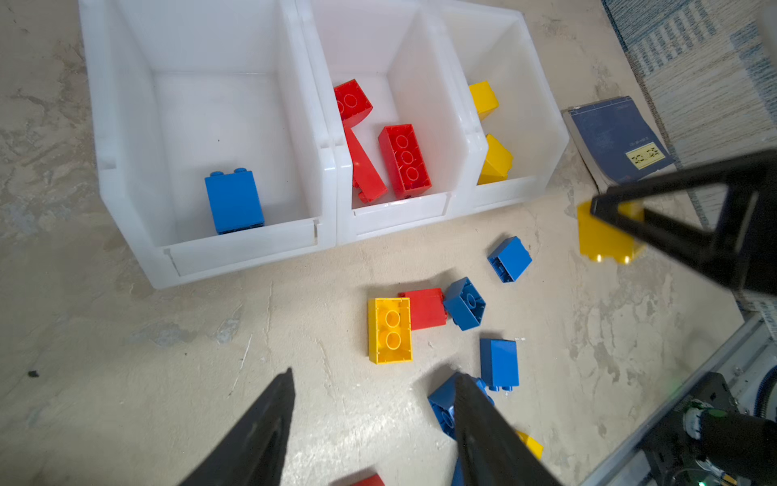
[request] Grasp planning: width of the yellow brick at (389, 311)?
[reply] 36mm
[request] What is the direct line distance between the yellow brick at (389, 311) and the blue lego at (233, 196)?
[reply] 146mm
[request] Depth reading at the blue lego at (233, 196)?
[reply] 195mm
